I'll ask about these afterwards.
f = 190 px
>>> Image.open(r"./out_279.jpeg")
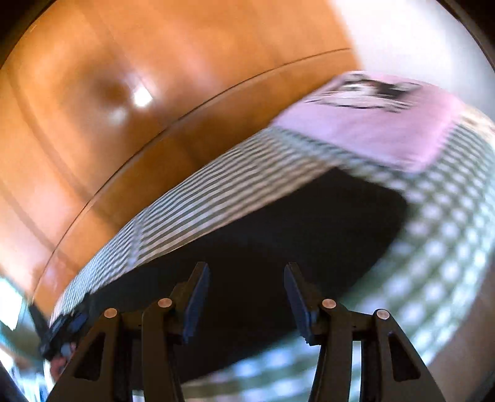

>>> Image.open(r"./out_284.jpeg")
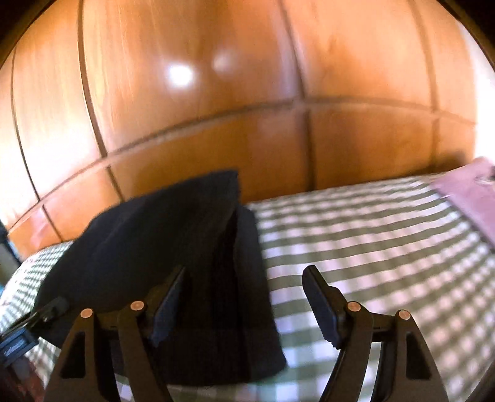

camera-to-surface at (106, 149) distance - 0.302 meters.
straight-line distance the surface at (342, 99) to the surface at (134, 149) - 0.399 meters.
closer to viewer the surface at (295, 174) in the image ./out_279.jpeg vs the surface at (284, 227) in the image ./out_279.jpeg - The surface at (284, 227) in the image ./out_279.jpeg.
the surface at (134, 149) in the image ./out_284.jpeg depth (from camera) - 0.310 meters.
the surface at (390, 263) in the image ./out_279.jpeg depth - 0.138 meters.
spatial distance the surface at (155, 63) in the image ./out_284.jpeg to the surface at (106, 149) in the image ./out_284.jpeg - 0.201 meters.
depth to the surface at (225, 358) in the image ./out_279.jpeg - 0.152 meters.
